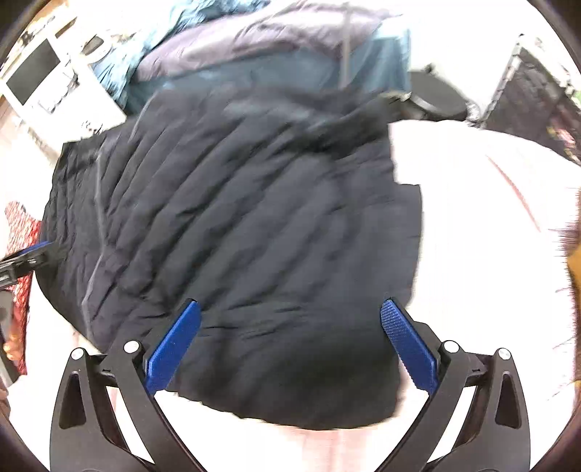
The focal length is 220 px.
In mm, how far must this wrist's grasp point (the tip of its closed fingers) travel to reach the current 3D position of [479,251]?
179

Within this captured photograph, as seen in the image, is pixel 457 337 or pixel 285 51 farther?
pixel 285 51

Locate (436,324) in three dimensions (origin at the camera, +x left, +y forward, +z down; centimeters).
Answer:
(-11.9, 14.3, 7.2)

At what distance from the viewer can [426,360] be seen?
0.063 meters

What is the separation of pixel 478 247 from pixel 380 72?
0.560 m

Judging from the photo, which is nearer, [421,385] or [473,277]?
[421,385]

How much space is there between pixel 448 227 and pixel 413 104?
0.670 metres

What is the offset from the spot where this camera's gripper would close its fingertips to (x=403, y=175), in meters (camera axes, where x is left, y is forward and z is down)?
(-0.113, 0.071, -0.097)

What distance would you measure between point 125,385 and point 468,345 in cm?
22.5

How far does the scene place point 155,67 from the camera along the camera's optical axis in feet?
2.103

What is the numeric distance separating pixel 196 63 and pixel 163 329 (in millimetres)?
864

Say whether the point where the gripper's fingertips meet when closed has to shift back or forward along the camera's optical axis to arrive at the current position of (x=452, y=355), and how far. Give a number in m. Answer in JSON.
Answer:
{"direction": "back", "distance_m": 0.072}

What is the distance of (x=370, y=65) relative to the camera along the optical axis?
43.2cm

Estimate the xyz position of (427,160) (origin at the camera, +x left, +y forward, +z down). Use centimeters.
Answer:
(-15.0, 20.1, -8.2)

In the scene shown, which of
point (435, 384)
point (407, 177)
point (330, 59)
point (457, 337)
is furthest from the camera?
point (330, 59)

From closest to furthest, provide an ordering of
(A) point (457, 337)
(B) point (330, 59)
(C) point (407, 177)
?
(A) point (457, 337)
(C) point (407, 177)
(B) point (330, 59)

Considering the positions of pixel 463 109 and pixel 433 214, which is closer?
pixel 433 214

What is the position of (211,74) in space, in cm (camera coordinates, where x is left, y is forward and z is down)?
(27.6, 60.4, -56.6)

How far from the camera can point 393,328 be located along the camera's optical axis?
97 millimetres

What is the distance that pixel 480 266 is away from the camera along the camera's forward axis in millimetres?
148

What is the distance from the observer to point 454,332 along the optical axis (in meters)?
0.137

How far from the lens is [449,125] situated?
21.2 centimetres

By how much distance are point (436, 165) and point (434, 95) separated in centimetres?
67.9

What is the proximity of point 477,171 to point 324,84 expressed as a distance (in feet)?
1.615

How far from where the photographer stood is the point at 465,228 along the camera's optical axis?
164 mm

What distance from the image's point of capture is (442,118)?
542 millimetres

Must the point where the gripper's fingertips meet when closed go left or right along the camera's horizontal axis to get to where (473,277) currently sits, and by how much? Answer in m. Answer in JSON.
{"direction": "right", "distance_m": 0.162}
